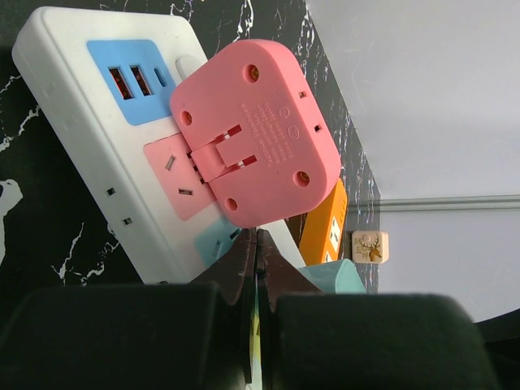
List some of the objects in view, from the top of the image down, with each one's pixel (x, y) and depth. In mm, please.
white power strip: [104, 82]; 111 mm
pink plastic adapter: [253, 128]; 117 mm
orange box: [319, 243]; 355 mm

